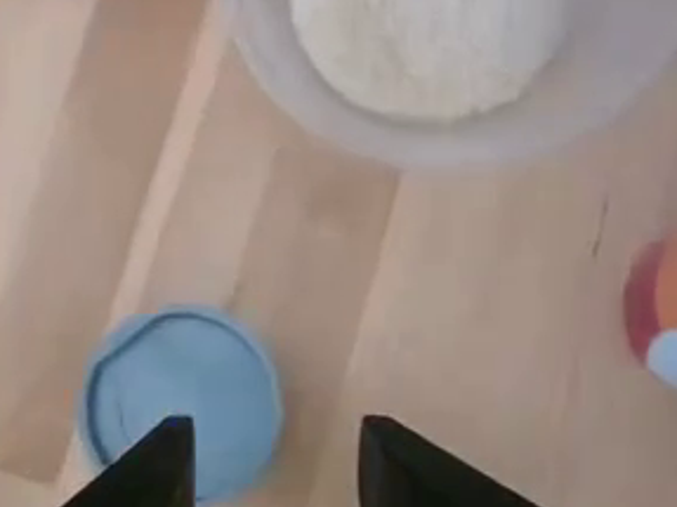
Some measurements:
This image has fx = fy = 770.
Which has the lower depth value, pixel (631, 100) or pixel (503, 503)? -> The nearer to the camera, of pixel (631, 100) and pixel (503, 503), is pixel (503, 503).
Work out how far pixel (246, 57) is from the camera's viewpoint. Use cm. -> Pixel (246, 57) appears at a camera distance of 28.5 cm.
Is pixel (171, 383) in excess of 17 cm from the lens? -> yes
